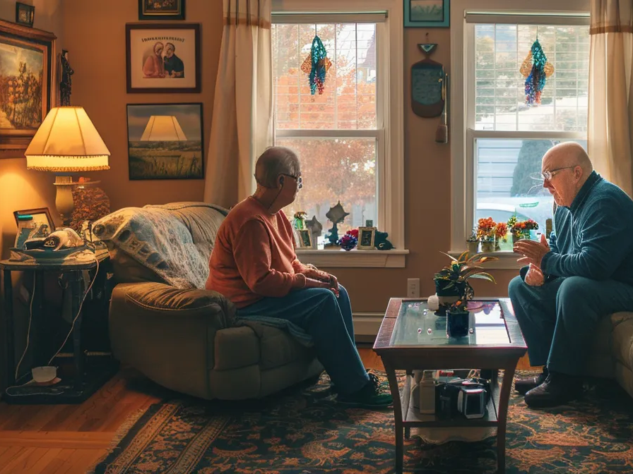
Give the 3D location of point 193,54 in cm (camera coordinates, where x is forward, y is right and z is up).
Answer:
(533, -70, 105)

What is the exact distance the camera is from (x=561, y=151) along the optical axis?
4.05 meters

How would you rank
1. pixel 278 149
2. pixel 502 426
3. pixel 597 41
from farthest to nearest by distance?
pixel 597 41 > pixel 278 149 > pixel 502 426

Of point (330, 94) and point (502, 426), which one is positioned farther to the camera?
point (330, 94)

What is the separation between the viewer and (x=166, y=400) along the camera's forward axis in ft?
13.8

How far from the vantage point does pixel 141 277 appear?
4.31 metres

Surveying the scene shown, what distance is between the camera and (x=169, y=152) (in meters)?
5.41

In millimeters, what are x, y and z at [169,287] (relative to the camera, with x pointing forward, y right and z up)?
(4155, -648, -226)

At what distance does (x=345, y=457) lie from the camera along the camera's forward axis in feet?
11.0

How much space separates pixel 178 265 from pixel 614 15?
2710mm

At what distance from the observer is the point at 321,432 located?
12.0ft

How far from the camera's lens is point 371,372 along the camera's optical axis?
458cm

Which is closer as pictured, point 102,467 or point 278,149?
point 102,467

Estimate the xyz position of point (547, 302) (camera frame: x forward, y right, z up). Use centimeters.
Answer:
(406, 106, -30)

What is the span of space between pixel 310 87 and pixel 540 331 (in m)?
2.08

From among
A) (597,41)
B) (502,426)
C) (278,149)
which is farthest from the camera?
(597,41)

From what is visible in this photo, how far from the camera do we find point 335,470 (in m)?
3.24

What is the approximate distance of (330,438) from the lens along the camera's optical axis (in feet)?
11.7

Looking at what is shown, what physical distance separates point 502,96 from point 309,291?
6.31 feet

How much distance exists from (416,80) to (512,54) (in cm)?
59

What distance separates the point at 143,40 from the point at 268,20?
749mm

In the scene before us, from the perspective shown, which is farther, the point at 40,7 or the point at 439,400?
the point at 40,7

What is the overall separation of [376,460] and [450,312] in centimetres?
61
